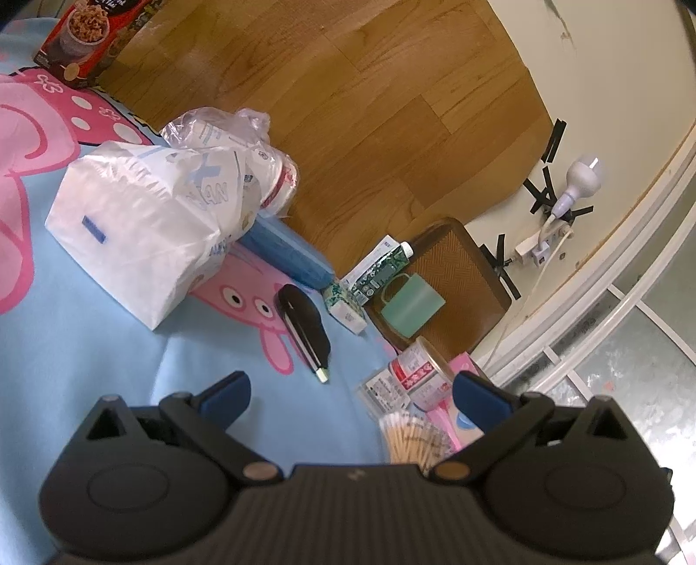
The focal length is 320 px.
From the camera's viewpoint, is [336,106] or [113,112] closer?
[113,112]

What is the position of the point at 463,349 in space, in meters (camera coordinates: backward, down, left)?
(-0.756, 0.126, -0.264)

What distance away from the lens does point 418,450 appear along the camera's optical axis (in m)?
0.185

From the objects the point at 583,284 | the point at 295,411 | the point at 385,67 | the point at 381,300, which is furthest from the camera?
the point at 583,284

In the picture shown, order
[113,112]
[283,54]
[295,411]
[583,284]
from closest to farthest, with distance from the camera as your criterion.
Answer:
1. [295,411]
2. [113,112]
3. [283,54]
4. [583,284]

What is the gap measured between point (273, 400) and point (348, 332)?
0.628 ft

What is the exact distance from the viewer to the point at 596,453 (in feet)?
0.172

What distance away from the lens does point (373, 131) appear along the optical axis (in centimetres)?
45.2

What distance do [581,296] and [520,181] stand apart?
450 mm

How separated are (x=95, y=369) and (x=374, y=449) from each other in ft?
0.637

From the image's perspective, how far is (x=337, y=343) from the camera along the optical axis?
31.5 cm

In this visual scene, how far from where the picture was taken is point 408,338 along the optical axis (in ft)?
1.911

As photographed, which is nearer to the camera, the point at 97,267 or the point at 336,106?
the point at 97,267

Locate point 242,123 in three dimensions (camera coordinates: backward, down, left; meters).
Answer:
(-0.336, -0.212, 0.138)

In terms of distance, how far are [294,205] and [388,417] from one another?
380 millimetres

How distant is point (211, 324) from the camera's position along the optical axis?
17.7cm

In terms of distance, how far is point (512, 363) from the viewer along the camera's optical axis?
2.687 feet

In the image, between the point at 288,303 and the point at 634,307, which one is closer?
the point at 288,303

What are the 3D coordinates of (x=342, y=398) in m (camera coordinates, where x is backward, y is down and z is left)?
(-0.243, 0.078, 0.011)

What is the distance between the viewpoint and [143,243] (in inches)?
4.48

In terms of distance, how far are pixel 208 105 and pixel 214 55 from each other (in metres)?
0.080

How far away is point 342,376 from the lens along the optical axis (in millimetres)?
270

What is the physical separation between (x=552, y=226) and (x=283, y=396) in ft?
2.201
